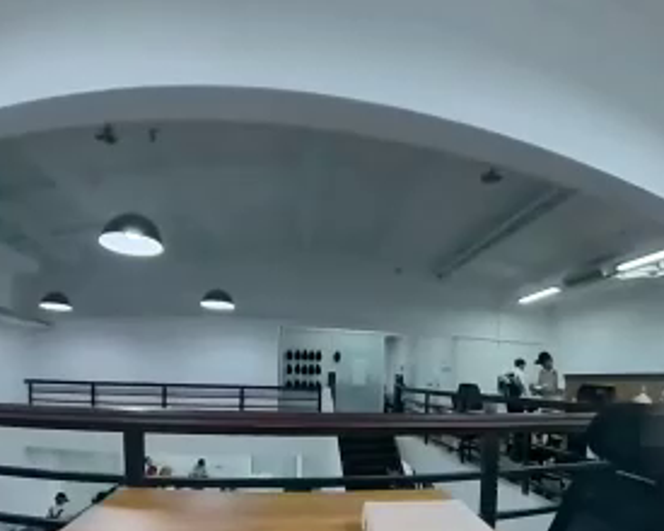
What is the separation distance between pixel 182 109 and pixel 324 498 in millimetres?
1488

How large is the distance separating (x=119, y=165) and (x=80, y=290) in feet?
9.159

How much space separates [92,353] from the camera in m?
5.143

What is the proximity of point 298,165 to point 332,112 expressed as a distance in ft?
7.534

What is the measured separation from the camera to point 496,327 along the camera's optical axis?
5124mm

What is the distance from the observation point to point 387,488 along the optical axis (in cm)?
104.7

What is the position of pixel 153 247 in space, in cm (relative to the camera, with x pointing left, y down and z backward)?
(138.2, -18.6, -288.5)

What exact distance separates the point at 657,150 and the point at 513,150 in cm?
105.7

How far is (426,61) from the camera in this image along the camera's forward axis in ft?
5.028

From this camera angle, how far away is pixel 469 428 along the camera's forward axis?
1.121 m

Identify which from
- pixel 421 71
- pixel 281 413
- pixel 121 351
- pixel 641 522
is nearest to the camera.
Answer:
pixel 641 522

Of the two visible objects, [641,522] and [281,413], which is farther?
[281,413]

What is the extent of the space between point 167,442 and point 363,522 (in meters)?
5.510

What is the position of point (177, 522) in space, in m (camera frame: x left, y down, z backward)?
(0.385, 0.552, -0.688)

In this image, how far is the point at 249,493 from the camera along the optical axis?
35.99 inches

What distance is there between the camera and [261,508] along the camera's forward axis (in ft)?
2.635

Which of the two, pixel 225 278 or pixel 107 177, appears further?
pixel 225 278

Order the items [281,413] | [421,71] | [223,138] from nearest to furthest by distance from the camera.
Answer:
1. [281,413]
2. [421,71]
3. [223,138]

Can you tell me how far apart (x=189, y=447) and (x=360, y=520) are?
523.0cm

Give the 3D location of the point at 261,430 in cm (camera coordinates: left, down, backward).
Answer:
(23.6, 50.3, -107.4)

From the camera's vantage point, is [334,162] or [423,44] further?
[334,162]

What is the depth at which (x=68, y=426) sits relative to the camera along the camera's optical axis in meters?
1.030

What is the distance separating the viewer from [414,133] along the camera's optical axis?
5.019 ft
